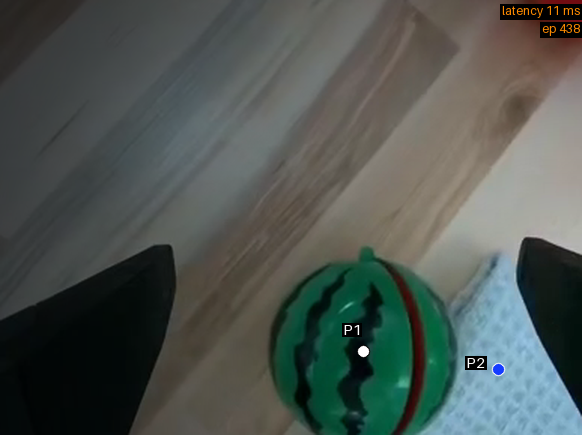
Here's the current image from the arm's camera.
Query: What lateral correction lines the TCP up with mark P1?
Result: right: 1.0 cm
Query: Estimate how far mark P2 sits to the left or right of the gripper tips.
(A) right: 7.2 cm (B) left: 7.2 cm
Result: A
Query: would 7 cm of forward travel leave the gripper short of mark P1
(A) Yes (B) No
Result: B
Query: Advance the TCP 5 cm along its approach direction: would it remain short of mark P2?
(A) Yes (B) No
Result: A
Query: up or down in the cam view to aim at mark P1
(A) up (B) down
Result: B
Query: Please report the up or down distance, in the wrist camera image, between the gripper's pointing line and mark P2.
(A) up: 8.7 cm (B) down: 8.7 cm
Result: B
